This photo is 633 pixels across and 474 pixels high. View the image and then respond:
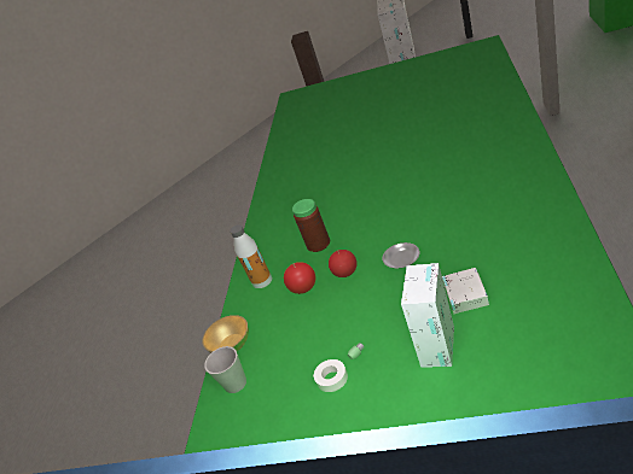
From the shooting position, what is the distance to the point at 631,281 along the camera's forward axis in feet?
6.662

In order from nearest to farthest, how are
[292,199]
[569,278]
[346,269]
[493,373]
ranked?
[493,373], [569,278], [346,269], [292,199]

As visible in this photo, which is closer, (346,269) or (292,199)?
(346,269)

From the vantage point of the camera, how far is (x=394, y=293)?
124.7 centimetres

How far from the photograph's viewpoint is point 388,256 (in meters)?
1.336

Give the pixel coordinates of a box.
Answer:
(428, 315)

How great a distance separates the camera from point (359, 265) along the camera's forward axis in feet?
4.441

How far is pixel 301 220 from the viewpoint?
1.381 metres

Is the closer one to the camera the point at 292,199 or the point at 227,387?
the point at 227,387

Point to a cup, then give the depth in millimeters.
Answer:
[232,375], 1134 millimeters

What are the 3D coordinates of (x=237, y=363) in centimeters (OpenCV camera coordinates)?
(-15.4, 24.7, 113.7)

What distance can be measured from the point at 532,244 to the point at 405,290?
394mm

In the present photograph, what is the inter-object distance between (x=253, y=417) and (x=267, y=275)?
38.4cm

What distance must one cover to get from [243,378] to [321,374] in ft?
0.541

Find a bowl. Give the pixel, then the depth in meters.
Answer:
[401, 255], 1.331 meters

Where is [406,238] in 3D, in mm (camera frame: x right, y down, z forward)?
(213, 3, 1379)

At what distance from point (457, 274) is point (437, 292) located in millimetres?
221

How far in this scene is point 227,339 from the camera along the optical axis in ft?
4.237

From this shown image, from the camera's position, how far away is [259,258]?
1.364 metres

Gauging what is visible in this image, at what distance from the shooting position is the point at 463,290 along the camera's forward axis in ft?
3.787
